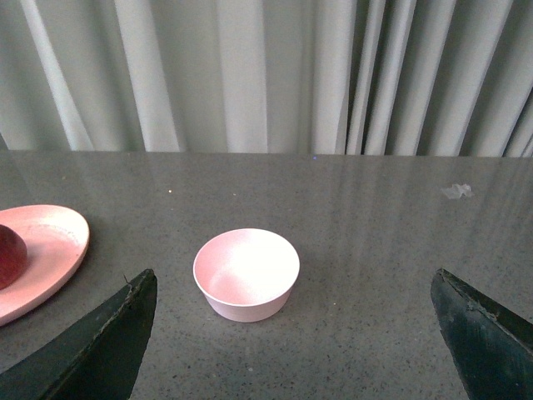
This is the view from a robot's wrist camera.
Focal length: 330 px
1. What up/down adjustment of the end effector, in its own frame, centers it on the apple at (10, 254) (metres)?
Down by 0.182 metres
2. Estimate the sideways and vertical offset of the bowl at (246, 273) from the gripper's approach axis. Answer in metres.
Left by 0.034 metres, down by 0.220 metres
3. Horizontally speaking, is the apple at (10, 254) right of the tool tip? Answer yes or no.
No
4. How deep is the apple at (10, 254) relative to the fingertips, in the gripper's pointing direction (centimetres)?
23.6 centimetres
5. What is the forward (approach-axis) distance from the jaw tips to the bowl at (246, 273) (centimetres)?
24.7 centimetres
